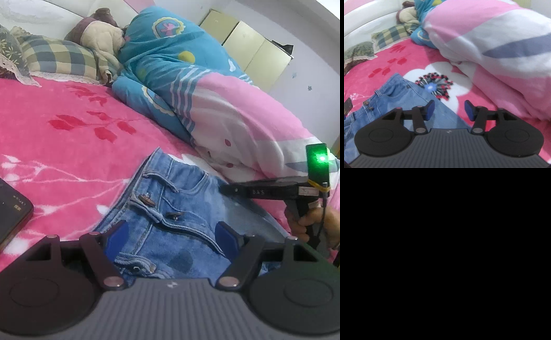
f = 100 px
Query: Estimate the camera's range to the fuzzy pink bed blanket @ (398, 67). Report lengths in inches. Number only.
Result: 14.0
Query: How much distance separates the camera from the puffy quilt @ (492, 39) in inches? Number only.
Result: 5.5
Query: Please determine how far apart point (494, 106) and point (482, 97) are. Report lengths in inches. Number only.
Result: 1.7
